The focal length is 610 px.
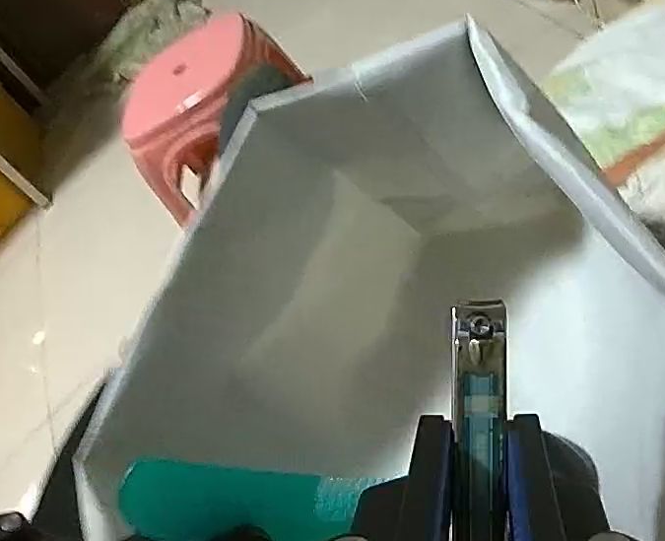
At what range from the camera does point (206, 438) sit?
0.282 meters

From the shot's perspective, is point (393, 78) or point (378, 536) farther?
point (393, 78)

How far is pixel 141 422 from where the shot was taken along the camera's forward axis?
0.259 metres

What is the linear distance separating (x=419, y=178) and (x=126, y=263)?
966 mm

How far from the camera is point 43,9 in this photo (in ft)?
5.581

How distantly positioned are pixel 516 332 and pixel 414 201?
89 mm

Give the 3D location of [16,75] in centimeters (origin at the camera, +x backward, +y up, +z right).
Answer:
(-165.0, 59.0, -102.5)

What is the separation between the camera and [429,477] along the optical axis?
9.4 cm

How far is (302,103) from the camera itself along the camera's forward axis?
0.775 ft

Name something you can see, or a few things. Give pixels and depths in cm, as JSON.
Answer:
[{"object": "white bag", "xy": [311, 266], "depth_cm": 30.3}, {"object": "metal nail clipper", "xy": [479, 355], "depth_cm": 11.3}, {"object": "teal tube", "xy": [232, 503], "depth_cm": 15.0}]

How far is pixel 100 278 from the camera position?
3.827 feet

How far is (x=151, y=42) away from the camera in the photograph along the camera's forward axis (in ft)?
5.284

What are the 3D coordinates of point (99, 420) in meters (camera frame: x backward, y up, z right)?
(-0.248, -0.063, -0.105)

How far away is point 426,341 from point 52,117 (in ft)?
5.848

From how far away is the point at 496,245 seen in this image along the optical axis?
0.338 m

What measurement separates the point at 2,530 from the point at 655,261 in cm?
19.6

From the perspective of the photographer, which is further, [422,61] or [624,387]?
[624,387]

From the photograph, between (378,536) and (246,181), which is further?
(246,181)
